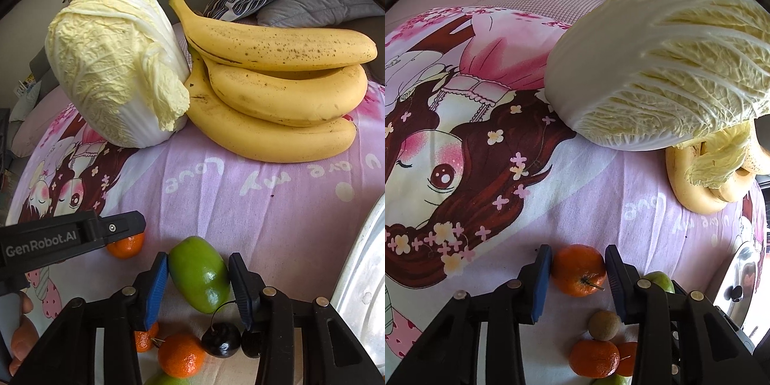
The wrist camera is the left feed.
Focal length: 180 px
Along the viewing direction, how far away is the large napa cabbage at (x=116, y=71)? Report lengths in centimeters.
~9.0 centimeters
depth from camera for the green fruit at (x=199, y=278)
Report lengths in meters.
~0.098 meters
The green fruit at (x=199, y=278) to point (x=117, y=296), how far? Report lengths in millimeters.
~49 millimeters
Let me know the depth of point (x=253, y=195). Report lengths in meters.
~0.138 meters
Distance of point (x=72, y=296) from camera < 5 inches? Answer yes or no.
no
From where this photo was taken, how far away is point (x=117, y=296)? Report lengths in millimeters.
~69 millimeters
